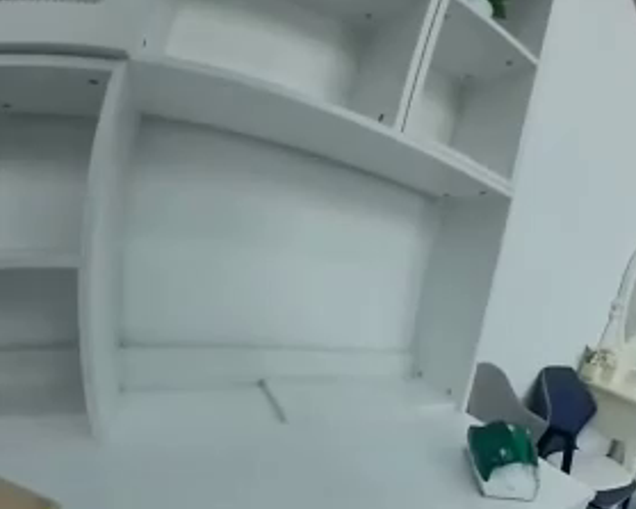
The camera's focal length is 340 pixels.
What's the 3D distance the spot at pixel (290, 418) to the spot at pixel (534, 423)?
995 mm
Is it the spot at pixel (242, 414) or the spot at pixel (534, 423) that's farther from the camera?
the spot at pixel (534, 423)
Does the spot at pixel (290, 418) sit beyond the 280 mm mark from the camera? (yes/no)
yes
Hey, which is nearer the camera, the spot at pixel (609, 142) or the spot at pixel (509, 418)?
the spot at pixel (509, 418)
